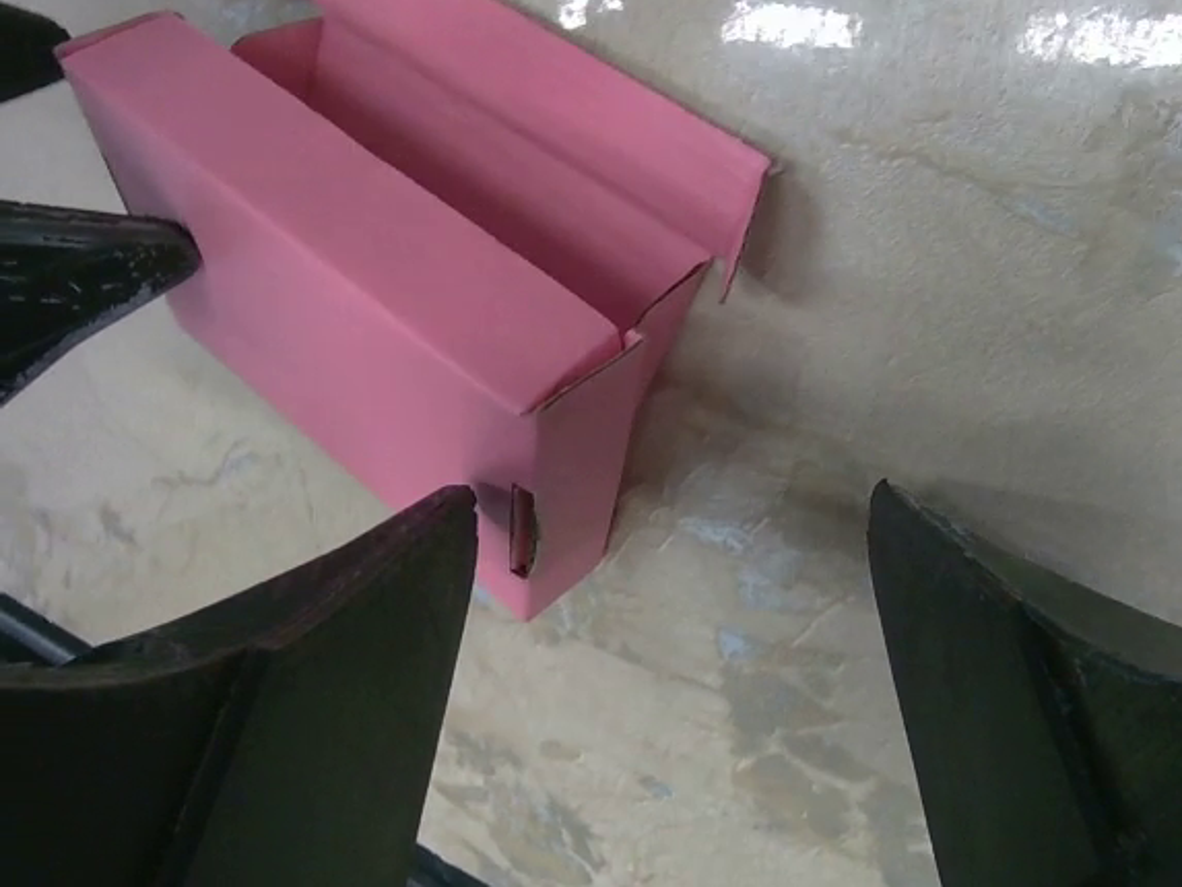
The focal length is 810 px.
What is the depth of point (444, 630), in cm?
12.7
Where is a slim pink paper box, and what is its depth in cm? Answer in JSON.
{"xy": [461, 227], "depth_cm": 14.4}
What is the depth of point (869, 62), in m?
0.140
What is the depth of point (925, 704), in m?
0.113
